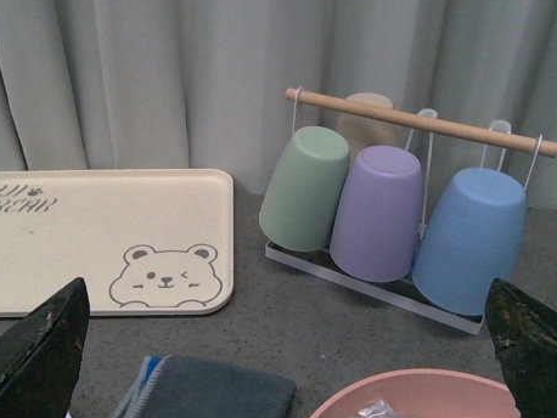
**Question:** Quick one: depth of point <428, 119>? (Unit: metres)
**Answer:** around 0.470 metres

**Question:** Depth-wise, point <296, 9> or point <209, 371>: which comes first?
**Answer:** point <209, 371>

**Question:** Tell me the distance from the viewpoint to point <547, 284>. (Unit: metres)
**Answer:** around 0.540 metres

